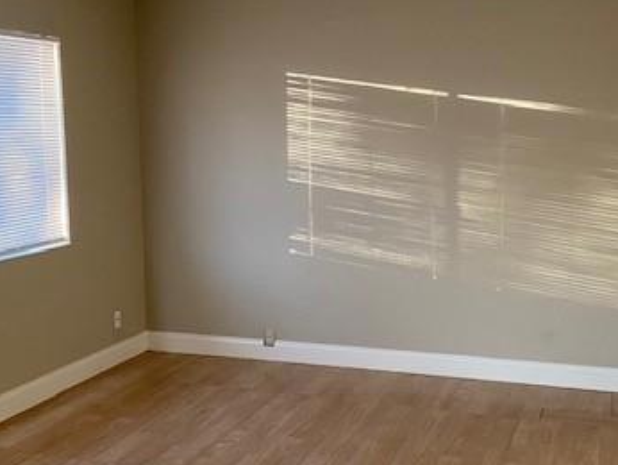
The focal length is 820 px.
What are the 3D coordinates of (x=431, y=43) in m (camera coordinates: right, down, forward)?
(0.72, -1.11, 4.88)

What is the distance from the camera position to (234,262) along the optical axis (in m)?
5.49

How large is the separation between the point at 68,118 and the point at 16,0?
749 mm

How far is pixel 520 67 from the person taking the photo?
15.5 ft

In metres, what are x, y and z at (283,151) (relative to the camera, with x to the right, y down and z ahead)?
(-0.17, -0.52, 5.29)

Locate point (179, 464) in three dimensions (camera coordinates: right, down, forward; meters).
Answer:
(-0.60, 1.07, 3.79)

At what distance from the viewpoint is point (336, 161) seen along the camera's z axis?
516 centimetres

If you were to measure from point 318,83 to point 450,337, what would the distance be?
1.77m

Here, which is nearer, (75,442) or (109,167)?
(75,442)

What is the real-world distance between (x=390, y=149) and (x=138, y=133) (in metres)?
1.77

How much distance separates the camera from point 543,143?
470 cm

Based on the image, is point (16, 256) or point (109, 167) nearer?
point (16, 256)

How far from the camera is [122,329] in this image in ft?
18.0

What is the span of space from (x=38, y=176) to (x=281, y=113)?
1.55 metres

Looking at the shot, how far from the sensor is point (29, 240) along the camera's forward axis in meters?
4.67

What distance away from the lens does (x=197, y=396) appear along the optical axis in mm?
4767

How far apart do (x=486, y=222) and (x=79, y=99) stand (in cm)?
255

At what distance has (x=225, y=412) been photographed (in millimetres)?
4484

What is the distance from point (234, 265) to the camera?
5490 mm

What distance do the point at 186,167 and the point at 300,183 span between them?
0.84 metres
